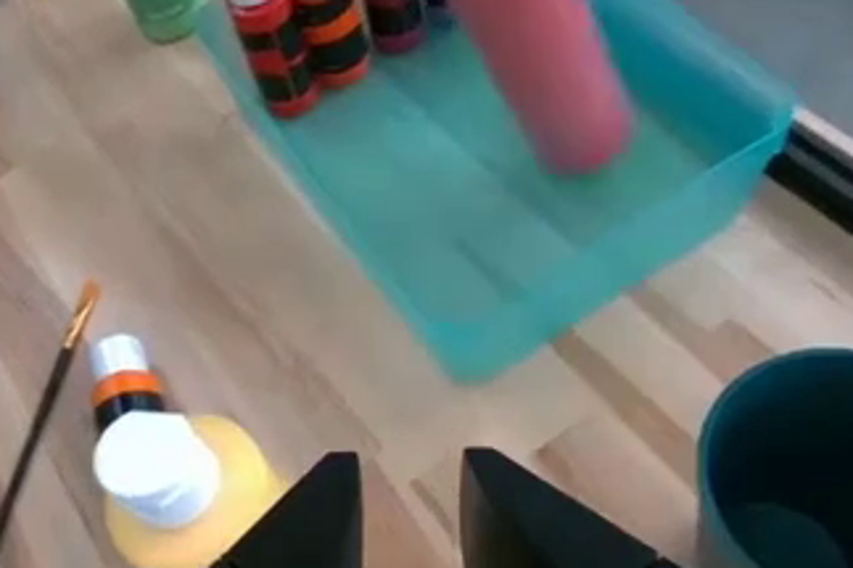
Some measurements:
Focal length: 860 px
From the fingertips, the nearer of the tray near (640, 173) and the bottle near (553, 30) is the bottle.
